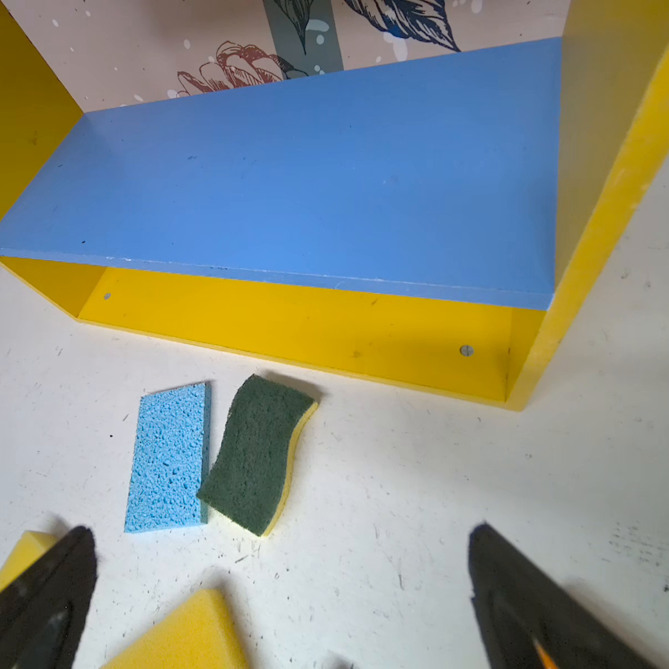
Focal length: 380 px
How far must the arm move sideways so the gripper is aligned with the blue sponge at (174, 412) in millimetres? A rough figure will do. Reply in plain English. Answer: The off-center distance of the blue sponge at (174, 412) from the gripper centerline is 108 millimetres left.
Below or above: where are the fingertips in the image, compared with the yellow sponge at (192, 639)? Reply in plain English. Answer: In the image, the fingertips are above the yellow sponge at (192, 639).
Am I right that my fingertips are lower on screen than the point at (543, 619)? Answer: No.
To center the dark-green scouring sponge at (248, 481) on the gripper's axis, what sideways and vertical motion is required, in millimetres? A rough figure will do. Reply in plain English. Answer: In the tool frame, pointing the fingers straight at the dark-green scouring sponge at (248, 481) calls for a shift of 29 millimetres left and 150 millimetres down.
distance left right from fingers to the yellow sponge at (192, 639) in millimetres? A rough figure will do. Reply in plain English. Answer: The lateral offset of the yellow sponge at (192, 639) from the gripper fingertips is 63 millimetres left.
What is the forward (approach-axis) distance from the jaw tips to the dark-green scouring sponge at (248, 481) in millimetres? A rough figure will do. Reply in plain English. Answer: The along-axis distance from the fingertips to the dark-green scouring sponge at (248, 481) works out to 159 millimetres.
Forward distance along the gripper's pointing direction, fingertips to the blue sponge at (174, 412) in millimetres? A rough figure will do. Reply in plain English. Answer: Looking down the gripper's axis, the fingertips are behind the blue sponge at (174, 412) by 233 millimetres.
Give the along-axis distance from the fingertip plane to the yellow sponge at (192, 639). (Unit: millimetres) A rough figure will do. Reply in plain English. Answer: The along-axis distance from the fingertips to the yellow sponge at (192, 639) works out to 81 millimetres.
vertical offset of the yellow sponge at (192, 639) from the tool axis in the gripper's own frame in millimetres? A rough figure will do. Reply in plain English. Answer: On the wrist cam picture, the yellow sponge at (192, 639) is away from where the fingers aim, vertically, by 207 millimetres down.
